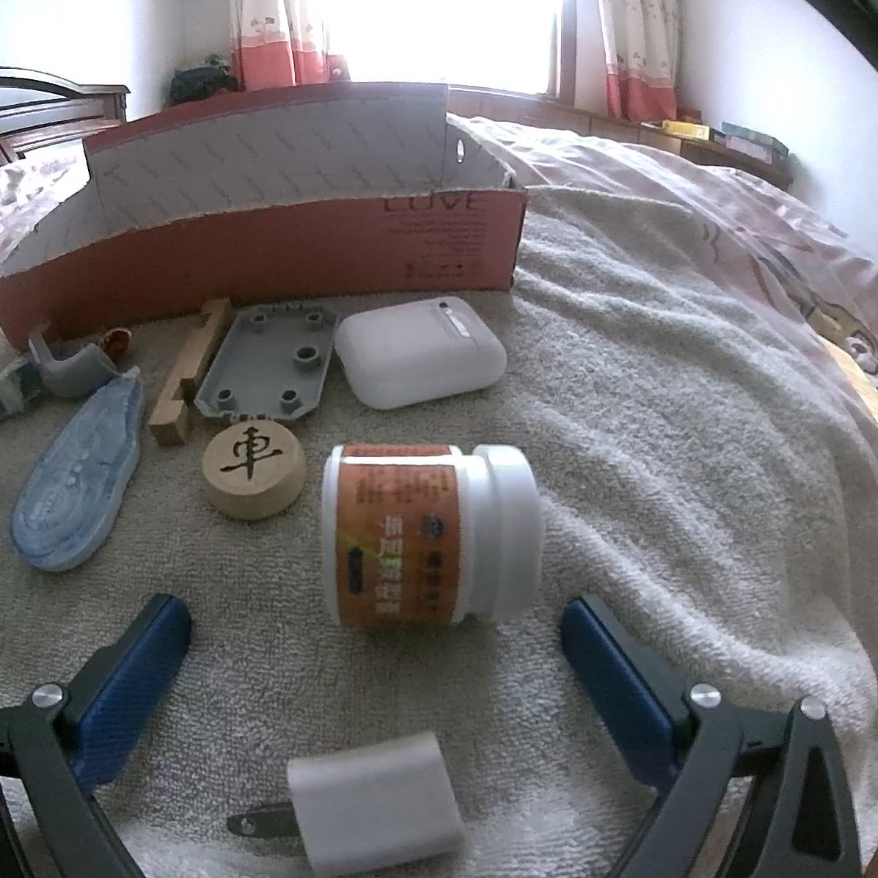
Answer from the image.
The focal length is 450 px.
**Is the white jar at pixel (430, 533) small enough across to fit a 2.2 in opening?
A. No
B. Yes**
B

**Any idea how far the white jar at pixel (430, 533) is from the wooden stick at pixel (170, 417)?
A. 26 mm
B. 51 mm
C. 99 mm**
C

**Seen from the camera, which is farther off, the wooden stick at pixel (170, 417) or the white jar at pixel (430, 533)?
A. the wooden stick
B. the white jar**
A

